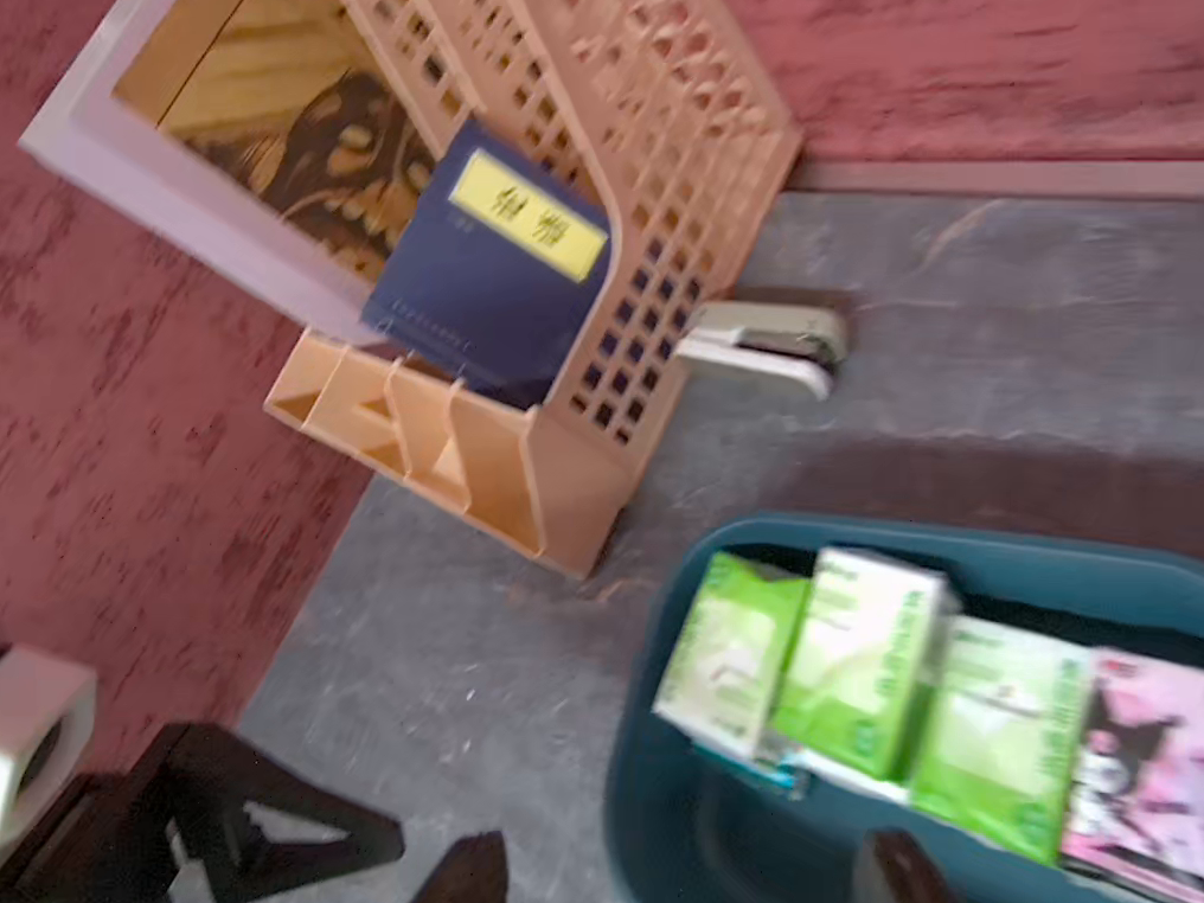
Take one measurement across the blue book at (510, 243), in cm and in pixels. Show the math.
True size ≈ 12.7 cm
Endpoints: (445, 370), (547, 173)
Size in pixels = √((547 - 445)² + (370 - 173)²) = 222 px
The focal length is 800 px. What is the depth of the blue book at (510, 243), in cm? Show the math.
Depth = focal length × true size / size in pixels = 800 × 12.7 / 222 = 45.8 cm
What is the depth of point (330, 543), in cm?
74.5
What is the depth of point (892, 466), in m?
0.406
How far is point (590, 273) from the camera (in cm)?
50.2
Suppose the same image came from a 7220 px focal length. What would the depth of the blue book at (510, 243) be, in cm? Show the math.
Depth = focal length × true size / size in pixels = 7220 × 12.7 / 222 = 413.0 cm
